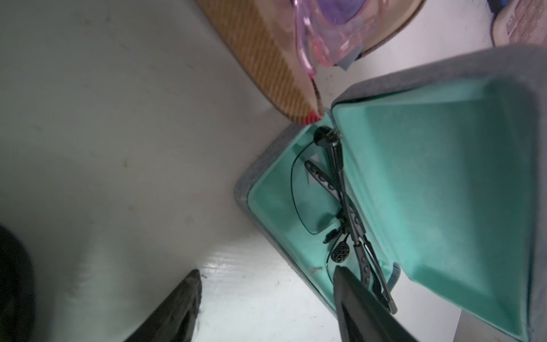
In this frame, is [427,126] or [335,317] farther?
[335,317]

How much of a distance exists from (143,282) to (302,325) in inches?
4.38

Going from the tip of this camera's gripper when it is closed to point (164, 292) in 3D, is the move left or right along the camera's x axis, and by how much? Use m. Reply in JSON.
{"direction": "left", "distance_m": 0.049}

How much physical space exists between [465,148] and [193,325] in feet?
0.417

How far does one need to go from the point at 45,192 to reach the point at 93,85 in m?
0.038

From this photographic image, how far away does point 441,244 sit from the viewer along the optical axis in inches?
4.40

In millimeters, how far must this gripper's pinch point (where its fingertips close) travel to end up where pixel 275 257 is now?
21

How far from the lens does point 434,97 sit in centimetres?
6.0

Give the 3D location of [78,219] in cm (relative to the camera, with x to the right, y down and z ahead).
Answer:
(-7.1, 1.8, 7.1)

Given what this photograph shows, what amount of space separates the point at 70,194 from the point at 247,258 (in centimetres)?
8.0

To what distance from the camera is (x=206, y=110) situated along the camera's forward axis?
86 mm

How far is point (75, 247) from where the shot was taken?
72 millimetres

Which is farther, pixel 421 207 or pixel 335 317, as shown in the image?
pixel 335 317

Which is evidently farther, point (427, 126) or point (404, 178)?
point (404, 178)

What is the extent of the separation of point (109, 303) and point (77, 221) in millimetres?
35

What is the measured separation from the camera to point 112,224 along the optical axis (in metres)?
0.076

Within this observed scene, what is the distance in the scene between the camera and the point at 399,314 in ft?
0.701

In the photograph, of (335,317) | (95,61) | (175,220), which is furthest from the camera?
(335,317)

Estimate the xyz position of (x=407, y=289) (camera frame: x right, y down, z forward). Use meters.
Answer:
(0.152, 0.126, 0.213)

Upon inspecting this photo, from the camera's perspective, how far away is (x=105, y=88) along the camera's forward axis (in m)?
0.069

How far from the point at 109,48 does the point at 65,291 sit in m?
0.086

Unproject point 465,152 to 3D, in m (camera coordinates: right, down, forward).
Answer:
(0.070, -0.006, 0.069)

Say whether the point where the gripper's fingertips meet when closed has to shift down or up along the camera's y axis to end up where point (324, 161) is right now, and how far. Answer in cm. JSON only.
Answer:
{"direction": "up", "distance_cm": 5.4}

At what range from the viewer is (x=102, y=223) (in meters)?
0.074

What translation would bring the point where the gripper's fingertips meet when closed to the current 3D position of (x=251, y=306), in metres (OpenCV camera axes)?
(-0.011, 0.026, 0.018)

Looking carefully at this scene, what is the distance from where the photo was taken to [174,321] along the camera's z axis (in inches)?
2.70

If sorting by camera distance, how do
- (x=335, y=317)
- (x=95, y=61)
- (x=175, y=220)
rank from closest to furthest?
1. (x=95, y=61)
2. (x=175, y=220)
3. (x=335, y=317)
